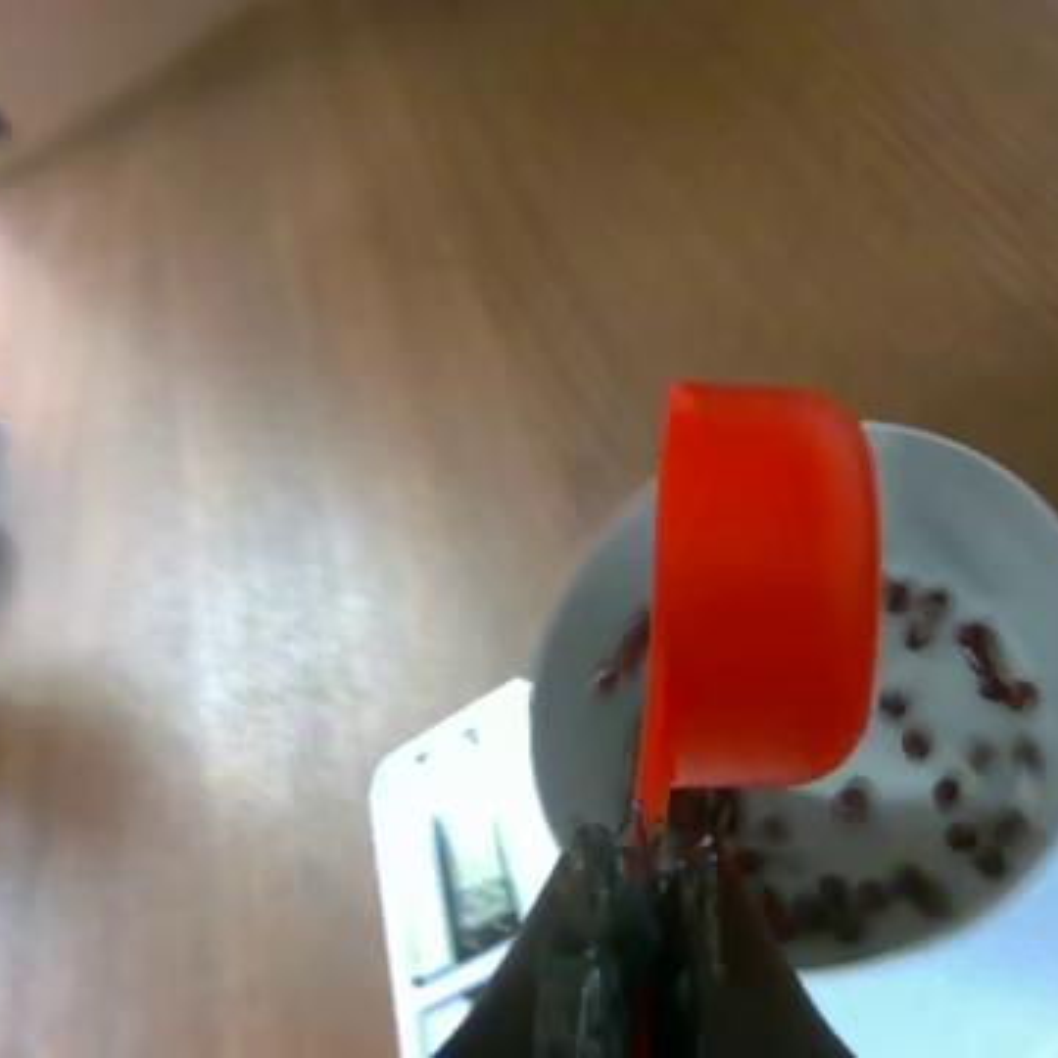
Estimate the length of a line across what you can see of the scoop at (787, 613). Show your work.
True size ≈ 2.3 cm
Edges: (655, 604), (878, 620)
Size in pixels = √((878 − 655)² + (620 − 604)²) = 224 px
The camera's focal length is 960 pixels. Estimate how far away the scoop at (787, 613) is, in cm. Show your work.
Distance = focal length × true size / size in pixels = 960 × 2.3 / 224 = 9.9 cm
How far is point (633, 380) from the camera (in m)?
0.380
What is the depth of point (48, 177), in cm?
75.5
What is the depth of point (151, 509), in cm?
45.9
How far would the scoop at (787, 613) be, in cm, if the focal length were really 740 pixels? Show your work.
Distance = focal length × true size / size in pixels = 740 × 2.3 / 224 = 7.6 cm
